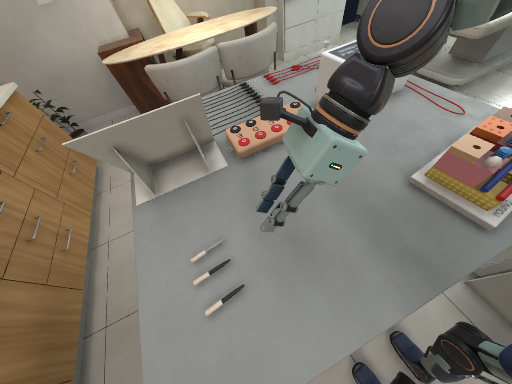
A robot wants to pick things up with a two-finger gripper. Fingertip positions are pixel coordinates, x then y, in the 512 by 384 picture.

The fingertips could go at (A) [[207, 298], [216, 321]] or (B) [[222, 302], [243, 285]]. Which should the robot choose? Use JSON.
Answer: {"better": "A", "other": "too_narrow"}

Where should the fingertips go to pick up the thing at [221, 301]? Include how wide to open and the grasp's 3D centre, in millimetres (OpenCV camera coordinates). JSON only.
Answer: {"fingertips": [[214, 294], [224, 314]], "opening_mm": 40, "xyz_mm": [-70, 213, 346]}

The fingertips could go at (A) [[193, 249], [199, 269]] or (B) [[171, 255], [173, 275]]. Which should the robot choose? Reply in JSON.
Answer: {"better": "A", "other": "misses"}

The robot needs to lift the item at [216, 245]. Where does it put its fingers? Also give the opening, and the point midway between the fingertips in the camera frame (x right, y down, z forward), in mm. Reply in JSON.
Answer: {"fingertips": [[197, 245], [207, 263]], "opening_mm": 49, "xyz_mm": [-119, 139, 405]}

